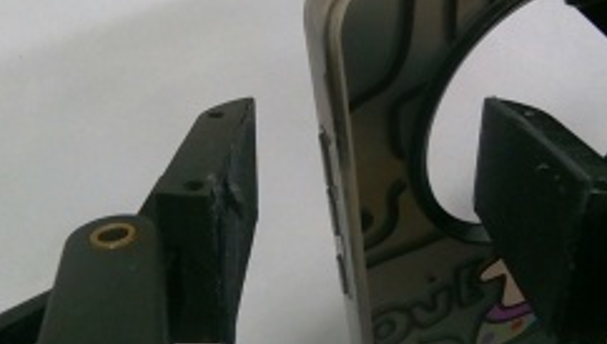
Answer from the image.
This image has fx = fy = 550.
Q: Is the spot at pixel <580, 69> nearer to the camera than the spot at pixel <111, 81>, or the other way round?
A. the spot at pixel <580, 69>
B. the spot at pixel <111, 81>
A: B.
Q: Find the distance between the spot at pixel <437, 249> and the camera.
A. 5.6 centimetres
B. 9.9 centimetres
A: B.
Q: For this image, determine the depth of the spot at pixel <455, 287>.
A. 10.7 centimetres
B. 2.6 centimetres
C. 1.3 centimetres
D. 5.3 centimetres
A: A.
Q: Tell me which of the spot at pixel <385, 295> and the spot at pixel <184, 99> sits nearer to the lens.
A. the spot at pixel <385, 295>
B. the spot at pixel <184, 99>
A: A.
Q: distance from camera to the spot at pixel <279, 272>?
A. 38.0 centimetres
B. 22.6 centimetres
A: B.
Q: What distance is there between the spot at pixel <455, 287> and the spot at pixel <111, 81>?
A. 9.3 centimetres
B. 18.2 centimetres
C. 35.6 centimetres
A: B.
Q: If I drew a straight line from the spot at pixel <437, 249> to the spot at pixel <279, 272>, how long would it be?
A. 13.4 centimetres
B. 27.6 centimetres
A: A.
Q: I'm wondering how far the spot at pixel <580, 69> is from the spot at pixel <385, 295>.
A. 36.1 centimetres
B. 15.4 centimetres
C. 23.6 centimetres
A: A.
